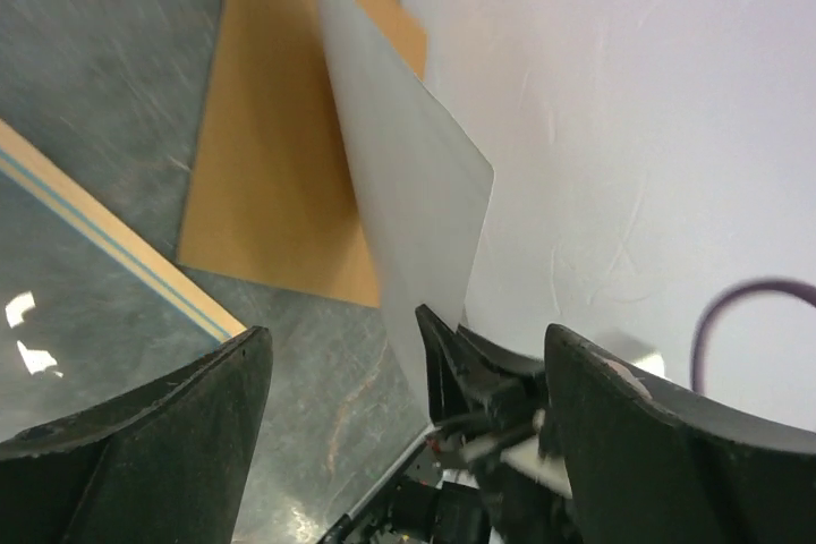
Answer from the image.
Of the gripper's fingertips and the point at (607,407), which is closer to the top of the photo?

the gripper's fingertips

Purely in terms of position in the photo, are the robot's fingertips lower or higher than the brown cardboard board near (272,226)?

lower

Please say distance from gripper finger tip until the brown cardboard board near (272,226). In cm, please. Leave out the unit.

36.4

